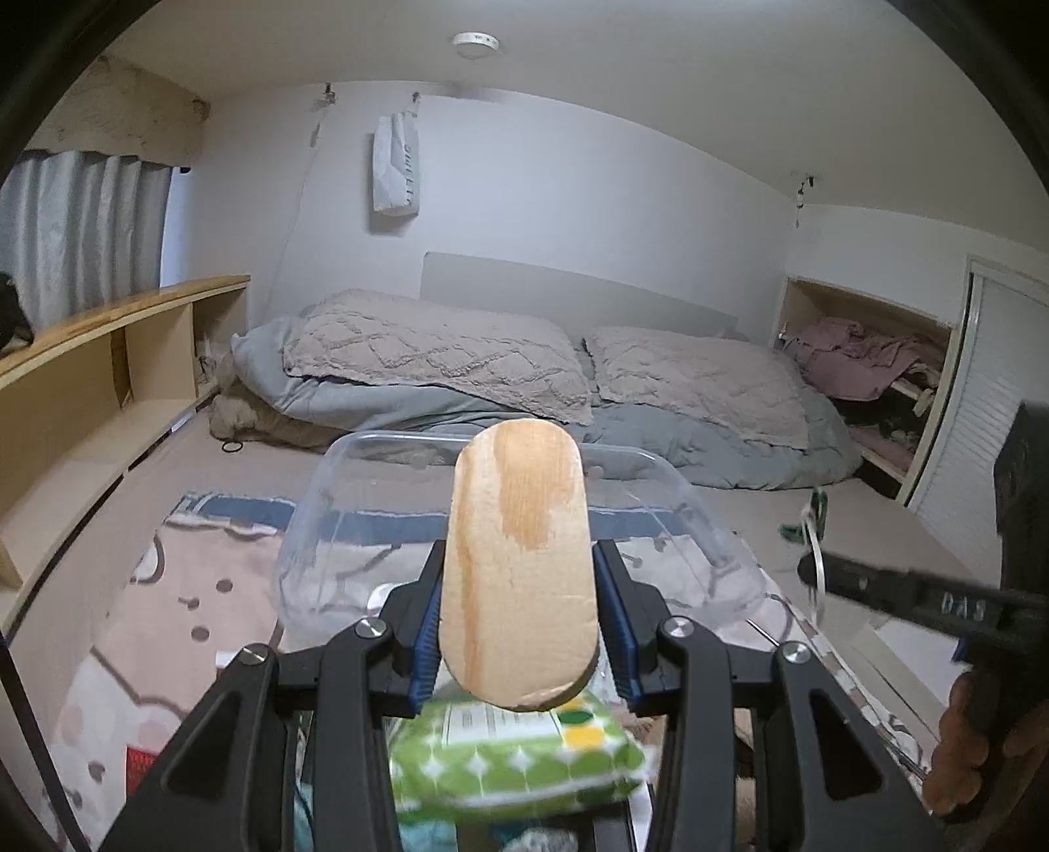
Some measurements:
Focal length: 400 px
> Before the grasp: does the flat oval wooden board @ (x=518, y=564) fit within a 92 millimetres grip aperture?
Yep.
> What's the straight distance from the flat oval wooden board @ (x=518, y=564) over to the green dotted tissue pack @ (x=510, y=754)? Report lengths in millimetres. Roughly is fine.
178
